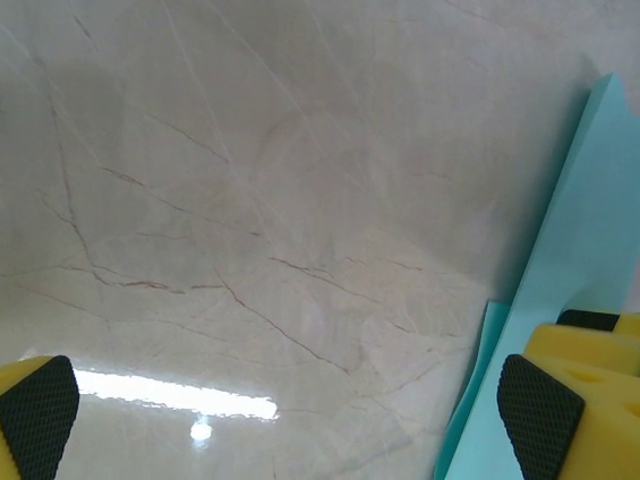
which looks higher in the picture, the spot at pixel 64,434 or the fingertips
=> the fingertips
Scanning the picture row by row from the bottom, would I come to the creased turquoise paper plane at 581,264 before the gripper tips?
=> no
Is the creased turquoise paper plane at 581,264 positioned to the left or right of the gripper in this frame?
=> right
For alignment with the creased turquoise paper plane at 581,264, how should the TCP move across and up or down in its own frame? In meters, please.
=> right: 0.140, down: 0.041
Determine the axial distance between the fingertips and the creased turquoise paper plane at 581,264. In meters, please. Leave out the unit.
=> 0.106
